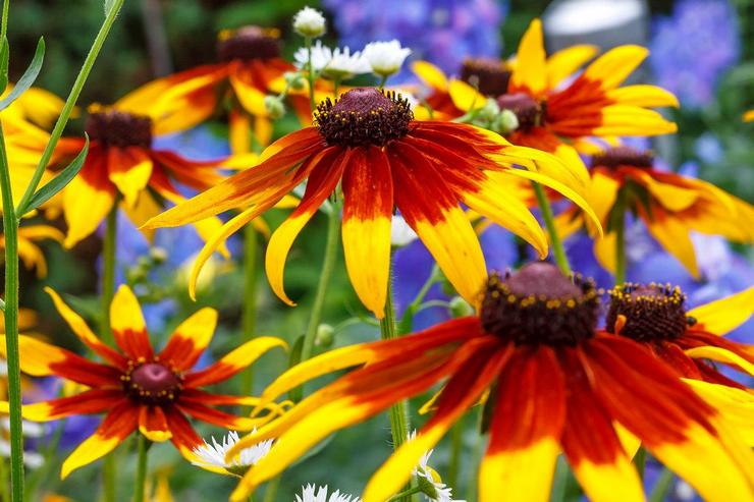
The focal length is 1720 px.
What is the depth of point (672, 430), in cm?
31.2
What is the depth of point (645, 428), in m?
0.313
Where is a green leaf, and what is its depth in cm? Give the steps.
Position in the image: (57, 181)
Edges: (18, 216), (88, 151)
Size in the image = √((88 - 18)² + (216 - 151)²) = 96 px
True size ≈ 2.0 cm
Distance = focal length · true size / size in the image = 1720 · 2.0 / 96 = 35.8 cm
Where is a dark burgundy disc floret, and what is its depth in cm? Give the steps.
Position in the image: (540, 307)
Edges: (482, 303), (596, 310)
Size in the image = √((596 - 482)² + (310 - 303)²) = 114 px
True size ≈ 2.2 cm
Distance = focal length · true size / size in the image = 1720 · 2.2 / 114 = 33.2 cm
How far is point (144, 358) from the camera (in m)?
0.457
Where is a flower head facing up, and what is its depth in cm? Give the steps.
Position in the image: (382, 185)
Edges: (147, 225), (581, 185)
Size in the image = √((581 - 147)² + (225 - 185)²) = 436 px
True size ≈ 9.6 cm
Distance = focal length · true size / size in the image = 1720 · 9.6 / 436 = 37.9 cm
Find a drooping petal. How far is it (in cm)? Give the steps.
Position in the image: (369, 226)
Edges: (367, 151), (379, 318)
Size in the image = √((379 - 367)² + (318 - 151)²) = 167 px
True size ≈ 3.5 cm
Distance = focal length · true size / size in the image = 1720 · 3.5 / 167 = 36.0 cm
